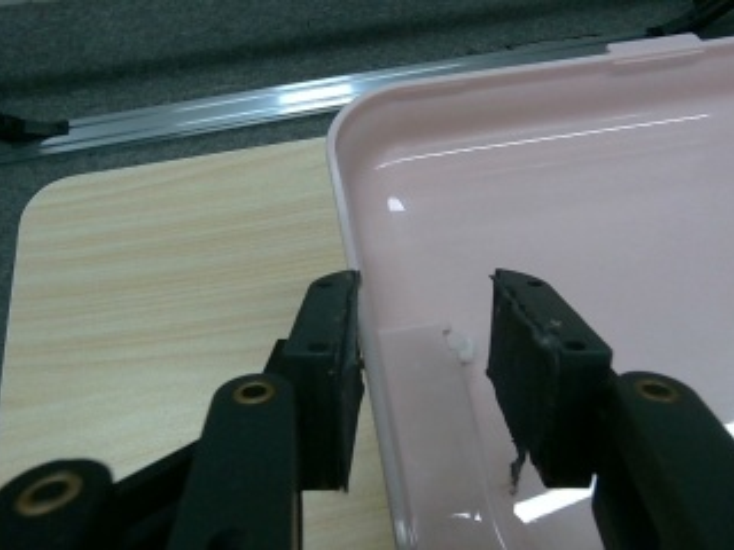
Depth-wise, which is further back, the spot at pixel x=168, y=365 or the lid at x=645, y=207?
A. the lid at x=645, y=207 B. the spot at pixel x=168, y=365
B. the spot at pixel x=168, y=365
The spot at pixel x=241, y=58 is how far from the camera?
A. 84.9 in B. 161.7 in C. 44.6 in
C. 44.6 in
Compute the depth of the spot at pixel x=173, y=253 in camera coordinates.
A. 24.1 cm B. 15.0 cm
A. 24.1 cm
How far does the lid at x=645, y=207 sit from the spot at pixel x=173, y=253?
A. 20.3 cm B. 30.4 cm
A. 20.3 cm
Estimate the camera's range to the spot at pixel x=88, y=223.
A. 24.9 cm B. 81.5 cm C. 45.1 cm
A. 24.9 cm
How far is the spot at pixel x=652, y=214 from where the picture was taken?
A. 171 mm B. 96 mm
A. 171 mm
